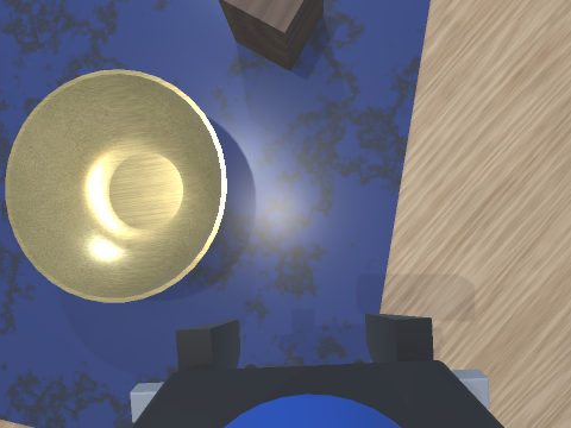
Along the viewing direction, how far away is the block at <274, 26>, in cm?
The block at <274, 26> sits about 18.8 cm away.
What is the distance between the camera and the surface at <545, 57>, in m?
0.224 m or so.
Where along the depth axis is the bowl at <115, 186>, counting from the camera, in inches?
Approximately 9.6 in.
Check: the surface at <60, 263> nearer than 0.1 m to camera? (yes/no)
No
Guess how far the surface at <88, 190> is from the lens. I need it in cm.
Estimated at 24.1 cm.
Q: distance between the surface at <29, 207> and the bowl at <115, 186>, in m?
~0.056 m
